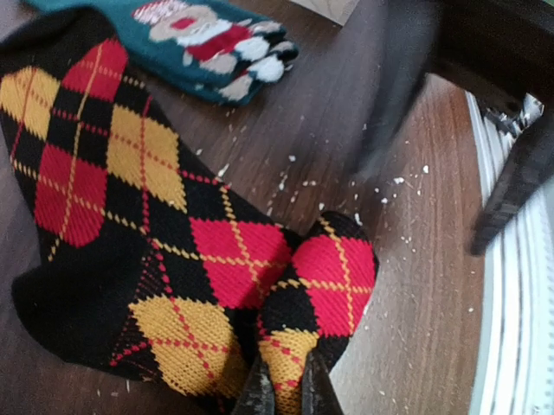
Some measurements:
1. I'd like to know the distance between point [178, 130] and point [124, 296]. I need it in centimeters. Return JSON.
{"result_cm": 8.4}
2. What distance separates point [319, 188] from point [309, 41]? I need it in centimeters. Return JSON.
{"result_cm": 13.6}
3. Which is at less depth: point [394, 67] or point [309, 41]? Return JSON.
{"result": "point [394, 67]"}
